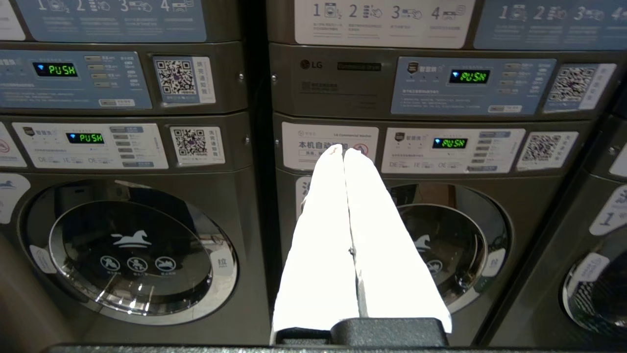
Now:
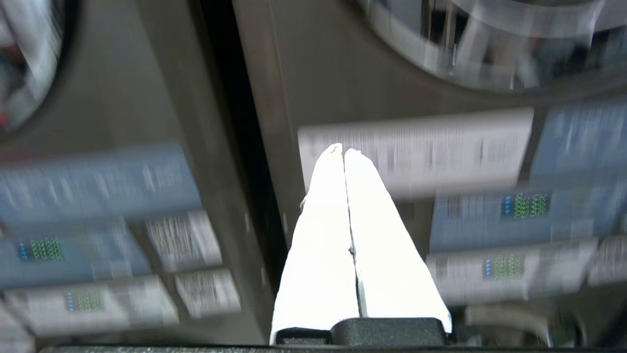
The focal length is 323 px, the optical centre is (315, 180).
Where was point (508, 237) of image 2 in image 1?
[454, 108]
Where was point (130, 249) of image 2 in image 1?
[137, 81]
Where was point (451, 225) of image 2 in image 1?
[409, 88]
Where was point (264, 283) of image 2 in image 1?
[247, 144]
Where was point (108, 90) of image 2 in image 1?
out of view
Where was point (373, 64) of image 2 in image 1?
out of view
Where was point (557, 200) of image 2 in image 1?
[493, 75]
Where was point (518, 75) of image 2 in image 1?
out of view
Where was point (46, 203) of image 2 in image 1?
[72, 19]
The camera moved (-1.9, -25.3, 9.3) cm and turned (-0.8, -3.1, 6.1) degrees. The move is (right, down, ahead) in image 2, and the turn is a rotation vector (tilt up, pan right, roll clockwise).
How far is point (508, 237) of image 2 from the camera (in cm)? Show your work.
In image 1: (454, 108)
Lens distortion: small
With the camera's turn undone = (454, 108) rotated by (0.8, 3.1, -6.1) degrees = (467, 86)
Shift in y = 86 - 237 = -151 px
Pixels from centre = 86 - 180 = -94 px
Depth = (focal length * move down - pixels from centre * move ahead) / shift = (323 * (-25.3) - (-94) * 9.3) / (-151) = (-8171.9 - (-874.2)) / (-151) = -7297.7 / (-151) = 48.3 cm
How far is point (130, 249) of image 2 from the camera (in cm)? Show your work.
In image 1: (137, 81)
Lens distortion: small
With the camera's turn undone = (137, 81) rotated by (0.8, 3.1, -6.1) degrees = (149, 97)
Shift in y = 97 - 249 = -152 px
Pixels from centre = 97 - 180 = -83 px
Depth = (focal length * move down - pixels from centre * move ahead) / shift = (323 * (-25.3) - (-83) * 9.3) / (-152) = (-8171.9 - (-771.9)) / (-152) = -7400 / (-152) = 48.7 cm
